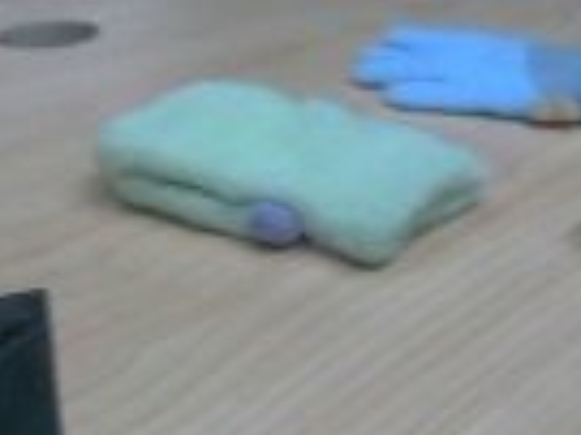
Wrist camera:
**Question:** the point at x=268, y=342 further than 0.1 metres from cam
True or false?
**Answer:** True.

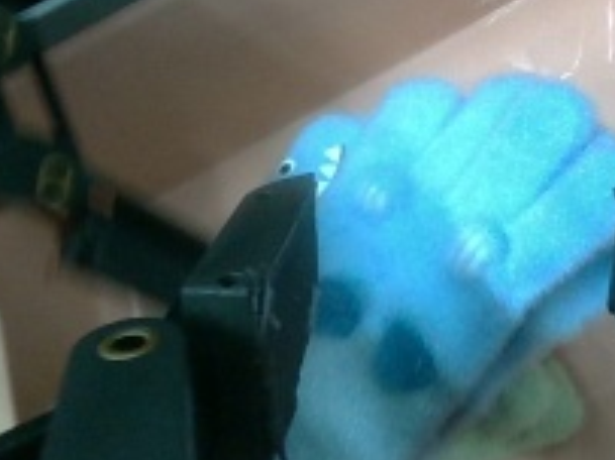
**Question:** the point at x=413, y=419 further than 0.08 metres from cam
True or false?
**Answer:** True.

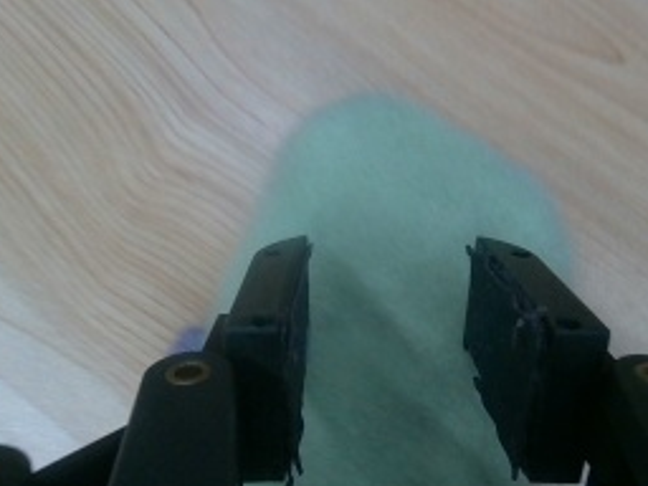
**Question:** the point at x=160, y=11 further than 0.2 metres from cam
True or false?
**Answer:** False.

